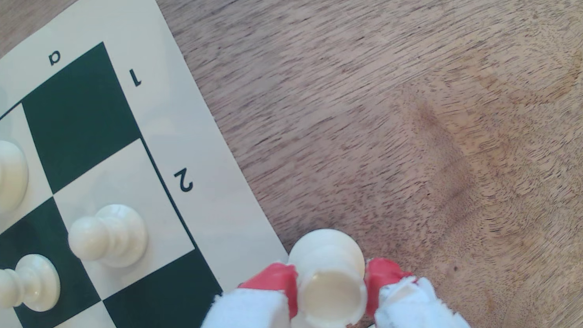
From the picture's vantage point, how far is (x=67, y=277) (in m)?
0.137

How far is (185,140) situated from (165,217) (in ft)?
0.078

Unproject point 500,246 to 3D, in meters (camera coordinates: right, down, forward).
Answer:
(0.066, 0.026, 0.141)

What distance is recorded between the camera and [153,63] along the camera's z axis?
0.146 metres

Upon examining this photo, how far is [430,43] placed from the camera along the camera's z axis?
149 millimetres

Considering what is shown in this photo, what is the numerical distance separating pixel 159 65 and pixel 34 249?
0.075 meters

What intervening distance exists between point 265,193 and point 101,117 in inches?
2.32

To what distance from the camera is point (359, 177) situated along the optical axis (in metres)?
0.143

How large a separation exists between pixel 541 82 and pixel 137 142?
0.136m

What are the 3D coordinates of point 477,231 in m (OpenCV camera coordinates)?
(0.058, 0.021, 0.142)

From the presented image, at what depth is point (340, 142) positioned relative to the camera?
0.474ft

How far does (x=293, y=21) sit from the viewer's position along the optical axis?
0.489ft

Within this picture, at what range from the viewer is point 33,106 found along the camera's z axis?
0.145m

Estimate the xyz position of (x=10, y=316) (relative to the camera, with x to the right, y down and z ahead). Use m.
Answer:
(-0.102, 0.053, 0.135)

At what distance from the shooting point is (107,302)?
137 millimetres

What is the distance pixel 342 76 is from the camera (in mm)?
147

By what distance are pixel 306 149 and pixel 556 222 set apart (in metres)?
0.088

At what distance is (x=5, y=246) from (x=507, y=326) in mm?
174
